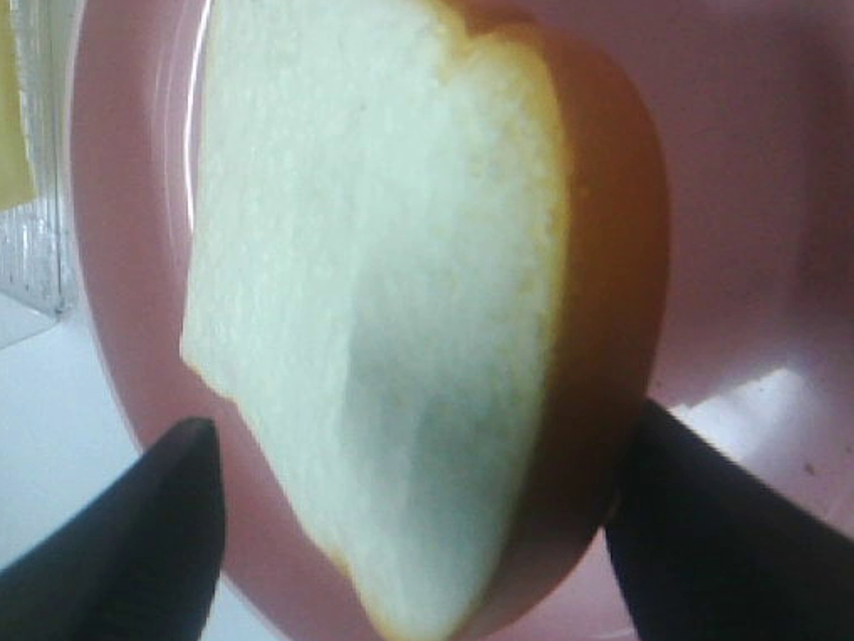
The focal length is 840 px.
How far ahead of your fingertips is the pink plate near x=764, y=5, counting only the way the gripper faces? 3.6 cm along the approach axis.
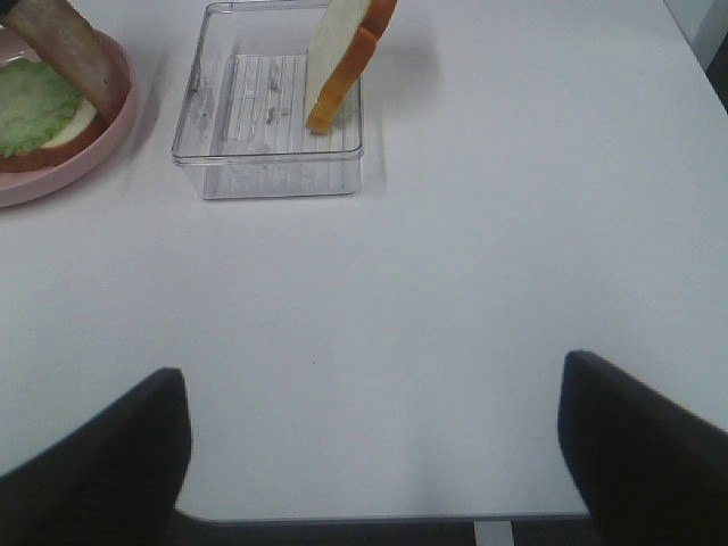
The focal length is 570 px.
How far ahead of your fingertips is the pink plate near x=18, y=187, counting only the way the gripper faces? 30.2 cm along the approach axis.
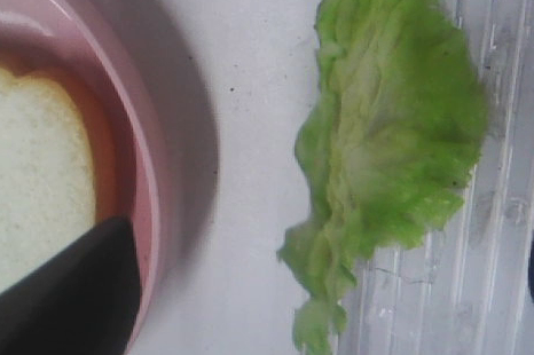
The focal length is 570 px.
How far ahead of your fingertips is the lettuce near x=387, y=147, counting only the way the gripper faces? 7.3 cm along the approach axis.
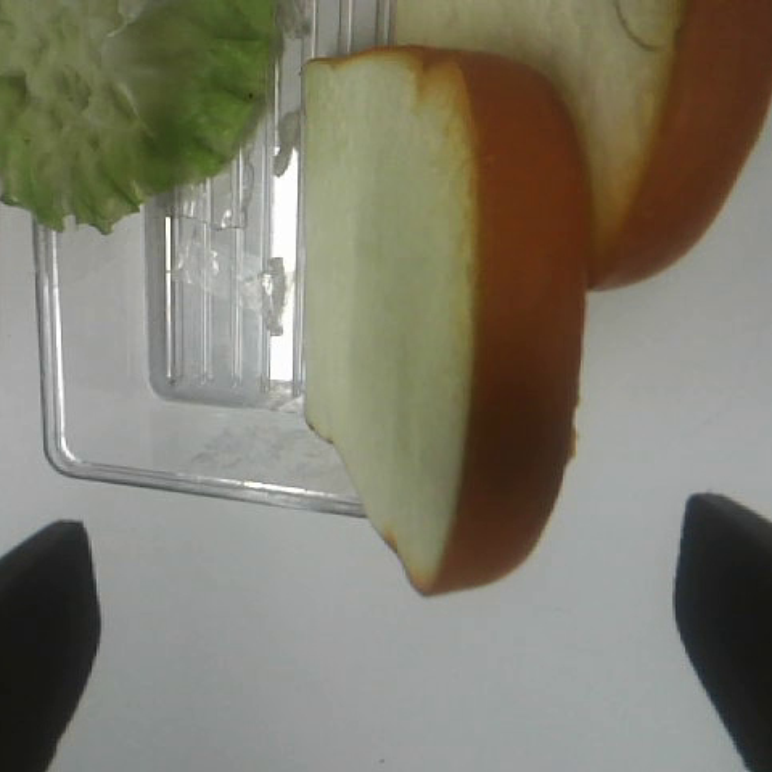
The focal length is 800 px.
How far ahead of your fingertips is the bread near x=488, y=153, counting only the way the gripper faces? 2.4 cm along the approach axis.
